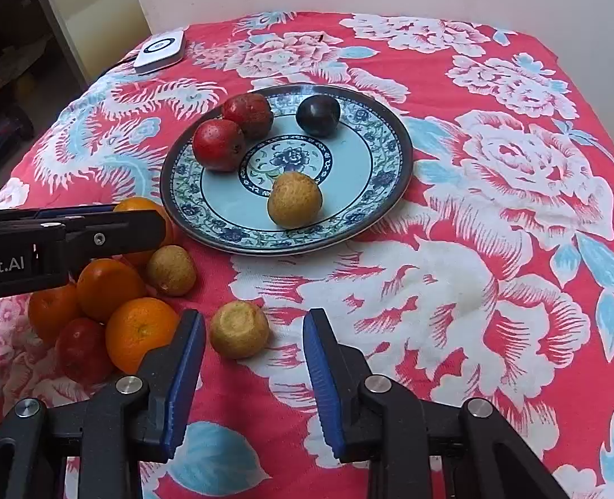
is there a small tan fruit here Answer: yes
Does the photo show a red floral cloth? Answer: yes
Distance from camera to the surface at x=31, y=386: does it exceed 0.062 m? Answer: yes
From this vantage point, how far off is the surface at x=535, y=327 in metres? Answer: Looks like 0.131 m.
